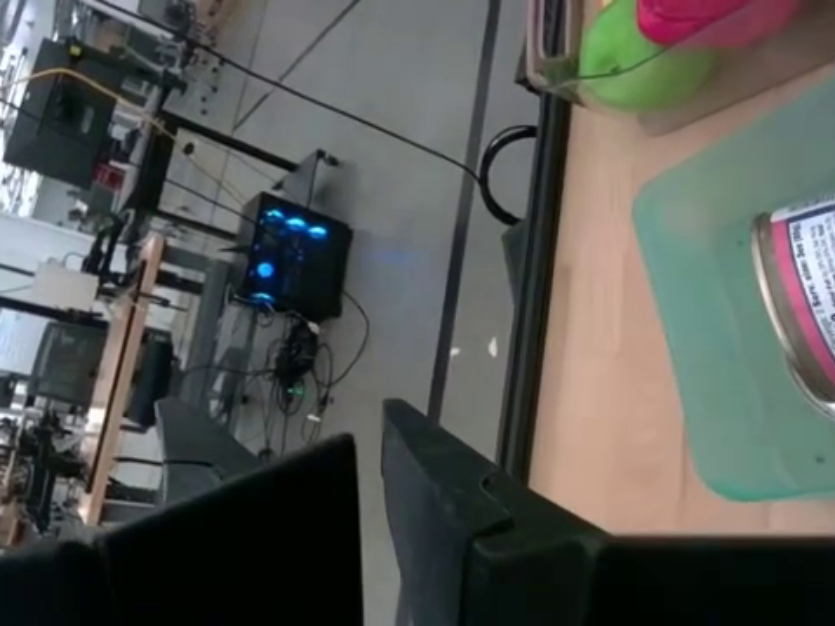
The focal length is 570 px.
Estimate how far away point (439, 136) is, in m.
2.120
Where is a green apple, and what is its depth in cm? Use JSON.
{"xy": [653, 75], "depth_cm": 35.9}
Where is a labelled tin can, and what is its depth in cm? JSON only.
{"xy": [820, 240], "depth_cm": 22.2}
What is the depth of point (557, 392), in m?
0.431
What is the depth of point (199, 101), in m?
3.908
